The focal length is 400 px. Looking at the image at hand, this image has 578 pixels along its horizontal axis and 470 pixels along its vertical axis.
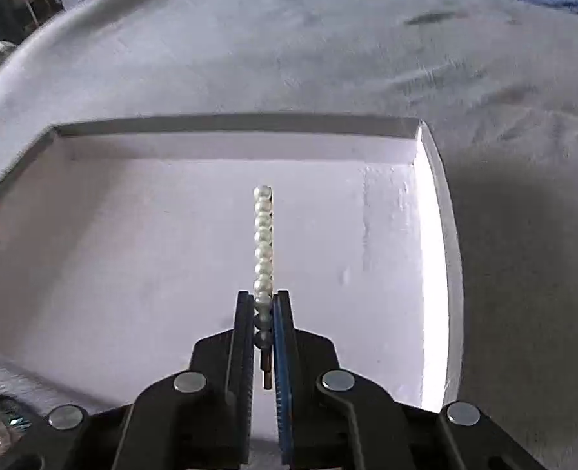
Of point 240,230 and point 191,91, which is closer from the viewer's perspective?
point 240,230

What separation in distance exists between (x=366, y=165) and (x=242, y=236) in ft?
0.309

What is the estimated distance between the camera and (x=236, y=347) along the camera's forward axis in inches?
3.73

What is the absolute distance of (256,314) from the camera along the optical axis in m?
0.115

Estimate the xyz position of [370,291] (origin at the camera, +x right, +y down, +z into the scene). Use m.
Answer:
(0.041, 0.029, 0.197)

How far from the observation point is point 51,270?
22.2cm

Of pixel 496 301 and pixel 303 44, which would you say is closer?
pixel 496 301

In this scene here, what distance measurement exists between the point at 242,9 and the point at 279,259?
0.472m

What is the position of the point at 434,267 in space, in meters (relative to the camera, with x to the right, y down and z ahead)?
(0.073, 0.017, 0.191)

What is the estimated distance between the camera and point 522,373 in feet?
0.520

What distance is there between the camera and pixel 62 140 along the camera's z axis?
0.287 meters

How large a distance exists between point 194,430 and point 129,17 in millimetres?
688

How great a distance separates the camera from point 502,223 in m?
0.221

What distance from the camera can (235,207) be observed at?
0.244 m

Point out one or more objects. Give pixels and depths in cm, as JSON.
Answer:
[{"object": "pearl pin", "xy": [263, 232], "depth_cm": 13.4}]

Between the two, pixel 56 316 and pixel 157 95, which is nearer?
pixel 56 316

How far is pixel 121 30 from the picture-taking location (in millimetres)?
526

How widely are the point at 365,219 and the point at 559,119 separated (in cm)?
23.6
